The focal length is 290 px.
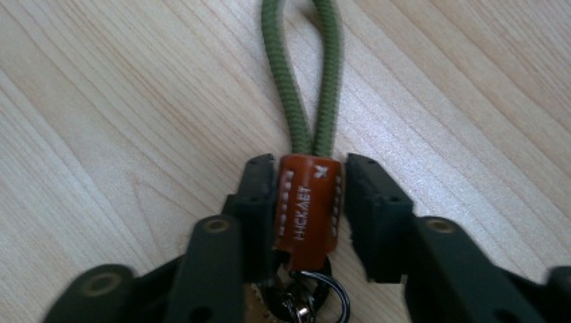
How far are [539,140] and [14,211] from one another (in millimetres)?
206

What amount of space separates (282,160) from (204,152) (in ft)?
0.131

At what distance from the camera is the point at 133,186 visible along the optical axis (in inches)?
4.52

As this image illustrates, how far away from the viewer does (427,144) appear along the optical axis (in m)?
0.110

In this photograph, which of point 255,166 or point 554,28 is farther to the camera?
point 554,28

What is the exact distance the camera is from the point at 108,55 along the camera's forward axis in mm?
117

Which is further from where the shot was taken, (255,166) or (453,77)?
(453,77)

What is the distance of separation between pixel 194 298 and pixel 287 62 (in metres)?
0.088

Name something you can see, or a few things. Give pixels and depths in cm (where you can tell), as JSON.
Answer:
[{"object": "brown stitched leather tag", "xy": [309, 207], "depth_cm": 8.5}, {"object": "metal ring", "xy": [337, 299]}]

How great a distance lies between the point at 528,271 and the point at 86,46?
19.1 centimetres

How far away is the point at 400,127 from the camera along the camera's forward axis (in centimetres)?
11.1

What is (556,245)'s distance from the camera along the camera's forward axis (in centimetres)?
10.8

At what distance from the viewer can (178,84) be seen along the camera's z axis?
0.115 meters

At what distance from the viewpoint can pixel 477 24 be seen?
0.111 metres

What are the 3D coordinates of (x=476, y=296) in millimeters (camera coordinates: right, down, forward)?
(32, 23, 48)

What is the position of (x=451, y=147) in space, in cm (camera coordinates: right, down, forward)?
(6.3, -0.5, 11.0)

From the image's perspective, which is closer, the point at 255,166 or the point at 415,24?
the point at 255,166

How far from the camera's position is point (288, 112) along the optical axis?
11.0 cm
